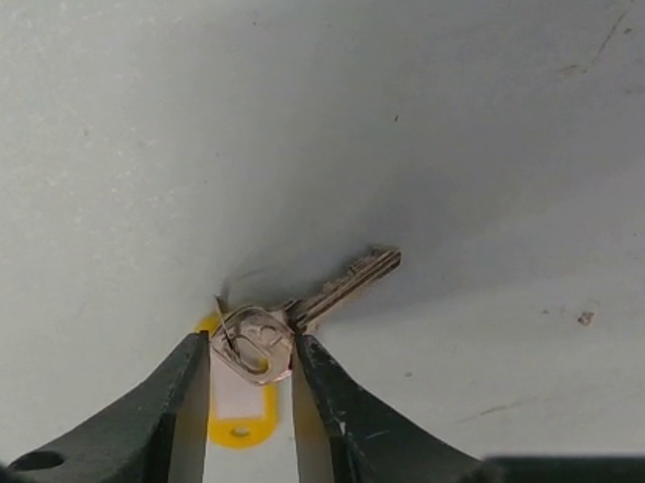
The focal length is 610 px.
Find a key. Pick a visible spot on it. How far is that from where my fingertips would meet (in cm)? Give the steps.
Where the fingertips would meet: at (249, 341), depth: about 14.9 cm
Key: at (304, 313), depth: about 15.4 cm
Forward = object depth - fingertip depth = 15.4 - 14.9 = 0.5 cm
Right of the fingertips: about 1.4 cm
Down from the fingertips: about -0.6 cm
Distance = sqrt(forward^2 + right^2 + down^2) = sqrt(0.5^2 + 1.4^2 + (-0.6)^2) = 1.6 cm
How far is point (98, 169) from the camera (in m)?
0.139
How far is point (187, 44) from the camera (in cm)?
12.3
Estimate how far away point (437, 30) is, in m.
0.120
